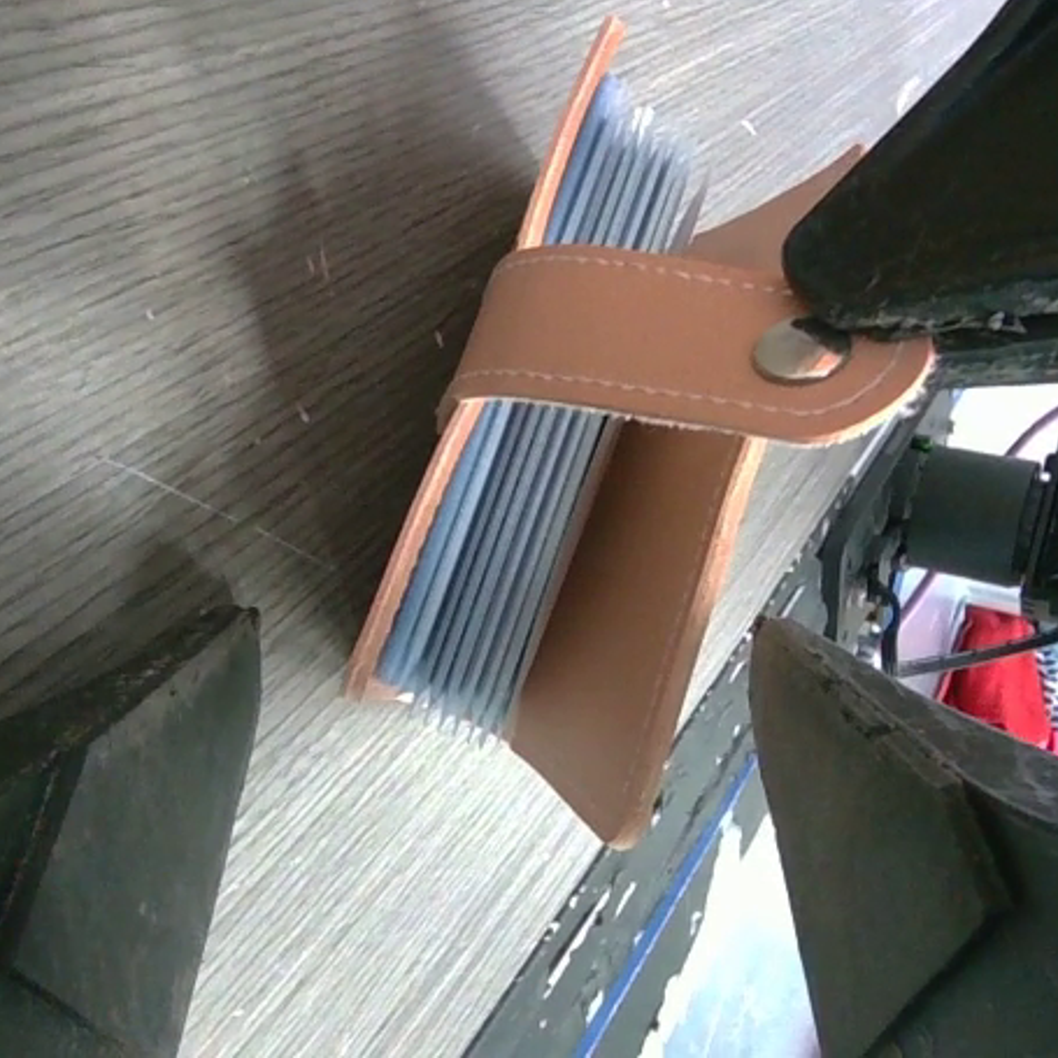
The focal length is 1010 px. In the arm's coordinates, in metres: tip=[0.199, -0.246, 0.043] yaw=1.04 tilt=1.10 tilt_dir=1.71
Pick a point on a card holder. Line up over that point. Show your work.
Card holder: at (615, 336)
Where the gripper would land: (498, 626)
Error right in the image ≈ -0.011 m (as if seen from straight overhead; perspective puts the point's pixel right of the landing spot)
Error up in the image ≈ 0.046 m
Image right, in the arm's axes = (cos(yaw), sin(yaw)) = (cos(1.04), sin(1.04)) = (0.506, 0.862)
Image up, in the arm's axes = (-sin(yaw), cos(yaw)) = (-0.862, 0.506)
Move = error right * image right + error up * image up = -0.011 * (0.506, 0.862) + 0.046 * (-0.862, 0.506) = (-0.045, 0.014) m
Goal = tip + move = (0.199, -0.246) + (-0.045, 0.014) = (0.154, -0.232) m
Length of the move = sqrt((-0.045)^2 + 0.014^2) = 0.047 m
Lined up already (within 0.02 m)? 0.047 >= 0.02, so no
